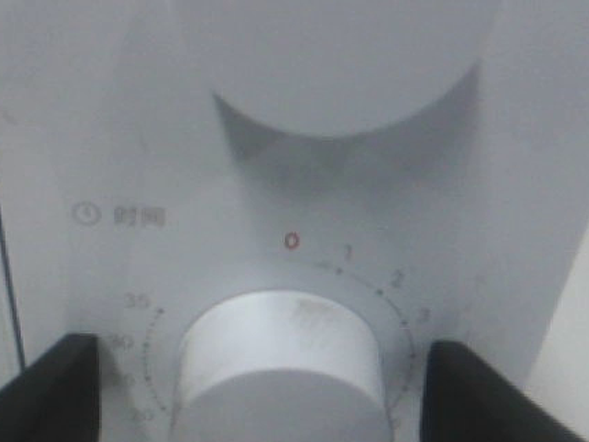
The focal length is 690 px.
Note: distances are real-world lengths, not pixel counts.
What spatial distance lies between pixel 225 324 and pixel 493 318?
0.152ft

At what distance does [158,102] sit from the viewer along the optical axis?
9.5cm

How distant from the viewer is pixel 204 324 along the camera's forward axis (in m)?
0.115

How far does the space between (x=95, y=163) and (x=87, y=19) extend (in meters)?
0.021

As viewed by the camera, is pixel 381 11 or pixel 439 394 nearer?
pixel 381 11

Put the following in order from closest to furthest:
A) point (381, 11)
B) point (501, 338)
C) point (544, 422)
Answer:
point (381, 11) → point (544, 422) → point (501, 338)

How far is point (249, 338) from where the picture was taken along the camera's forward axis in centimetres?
10.8

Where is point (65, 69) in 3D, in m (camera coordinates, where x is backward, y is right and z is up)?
(-0.091, -0.031, 0.020)

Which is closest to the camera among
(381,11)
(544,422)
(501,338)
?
(381,11)

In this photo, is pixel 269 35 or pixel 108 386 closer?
pixel 269 35

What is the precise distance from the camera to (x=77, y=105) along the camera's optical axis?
0.094m

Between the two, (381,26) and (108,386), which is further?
(108,386)

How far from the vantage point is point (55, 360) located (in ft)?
0.332

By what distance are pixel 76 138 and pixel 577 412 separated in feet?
0.733

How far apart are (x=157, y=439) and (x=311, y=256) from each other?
0.169 feet

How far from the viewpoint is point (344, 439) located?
4.42 inches

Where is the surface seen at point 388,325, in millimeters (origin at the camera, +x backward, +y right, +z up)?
(-120, 16, -18)

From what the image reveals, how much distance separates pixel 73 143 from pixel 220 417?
46 mm

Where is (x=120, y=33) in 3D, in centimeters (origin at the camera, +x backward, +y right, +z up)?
(-8.9, -2.3, 2.5)

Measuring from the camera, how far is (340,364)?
10.7cm

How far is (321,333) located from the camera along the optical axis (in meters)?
0.109

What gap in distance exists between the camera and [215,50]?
2.95 inches
